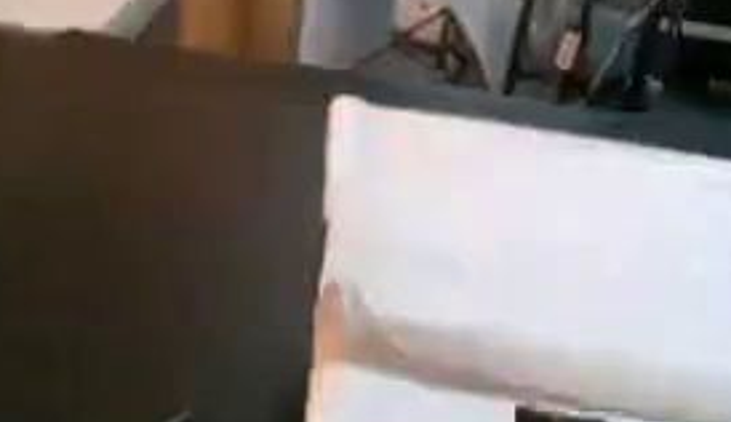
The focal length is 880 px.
Q1. I want the depth gap: how far behind the point at (252, 129) is the point at (324, 9)?
A1. Something like 382.9 centimetres.

Q2. Check if the point at (350, 295) is closer to camera than the point at (54, 116). Answer yes or no.
A2. Yes

Q3. When you look at this picture and think about how far things are from the camera, which would you say is nearer, the point at (206, 140) or the point at (689, 73)?
A3. The point at (206, 140).

Q4. What's the depth to the point at (345, 393)?
A4. Its depth is about 27.2 centimetres.

Q5. For the log: distance between the point at (324, 9) and the point at (54, 116)?
A5. My estimate is 396.4 centimetres.

Q6. What's the distance between the point at (345, 393) and the point at (350, 295)?
A6. 4.8 centimetres

Q7. What's the spatial distance between the point at (689, 73) and the point at (252, 129)?
A7. Approximately 399.5 centimetres.

